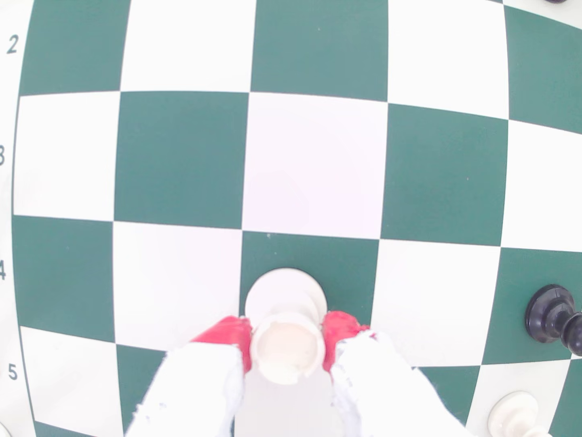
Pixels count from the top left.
Query: What distance separates the spot at (322, 402) from the camera in cm? Roughly is fine. Answer in a sentence.
Result: The camera sees the spot at (322, 402) at a depth of 14cm.
Query: need distance the spot at (377, 204) to the spot at (322, 402)
In cm, please. Roughly is fine. Answer in a sentence.
Result: A string stretched from the spot at (377, 204) to the spot at (322, 402) would measure 6cm.
Query: Could you check if the spot at (438, 325) is closer to the camera than 6.4cm? Yes or no?
Result: no
Query: At what distance from the camera does the spot at (32, 268) appear in cm? Roughly is fine. Answer in a sentence.
Result: The z-distance from the camera to the spot at (32, 268) is 14cm.
